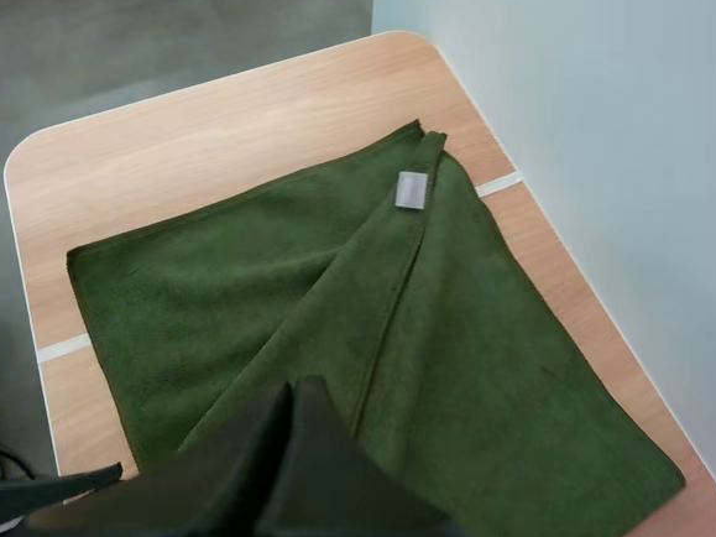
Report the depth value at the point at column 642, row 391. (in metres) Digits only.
0.392
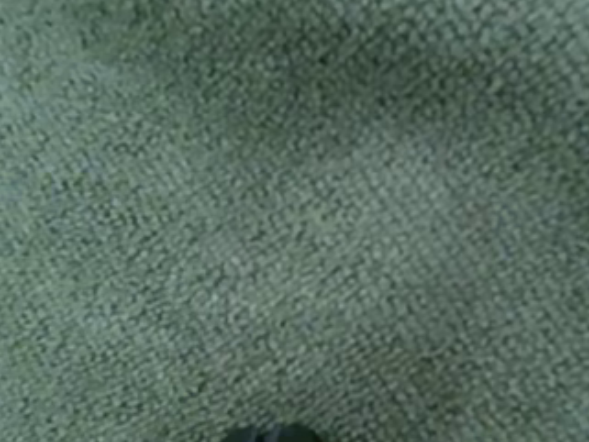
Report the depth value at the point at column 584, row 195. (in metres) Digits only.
0.098
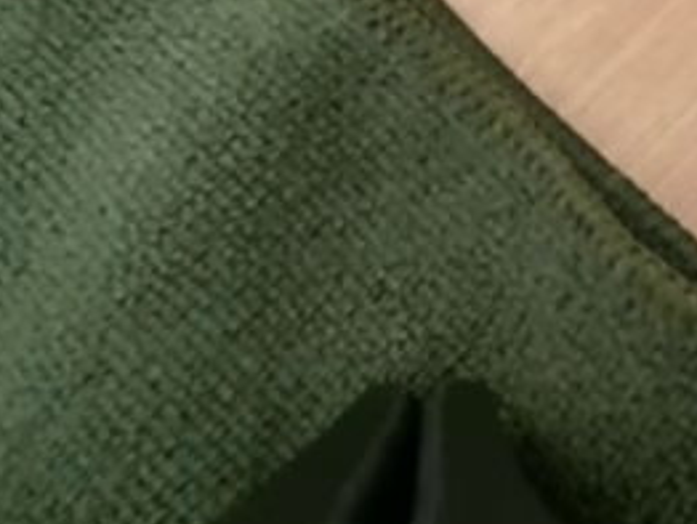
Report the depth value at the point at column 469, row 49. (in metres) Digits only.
0.133
